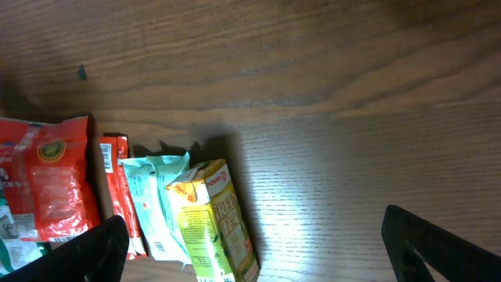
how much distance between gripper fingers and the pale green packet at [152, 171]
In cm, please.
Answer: I'd put it at 18 cm.
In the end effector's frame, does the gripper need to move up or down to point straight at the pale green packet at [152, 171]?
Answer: It's down in the gripper's frame.
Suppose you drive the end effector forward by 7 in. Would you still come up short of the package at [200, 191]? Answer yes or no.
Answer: no
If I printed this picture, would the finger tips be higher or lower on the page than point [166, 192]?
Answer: In the picture, the finger tips appear lower than point [166, 192].
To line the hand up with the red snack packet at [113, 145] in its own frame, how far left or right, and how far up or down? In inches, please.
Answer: Shift 6 in left and 2 in down.
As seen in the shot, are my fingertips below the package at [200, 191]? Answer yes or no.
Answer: Yes.
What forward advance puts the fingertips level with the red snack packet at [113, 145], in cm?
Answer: 18 cm in the pointing direction.
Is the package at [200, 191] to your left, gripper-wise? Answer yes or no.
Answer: yes
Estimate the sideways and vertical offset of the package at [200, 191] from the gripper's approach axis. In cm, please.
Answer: Move 4 cm left and 5 cm down.
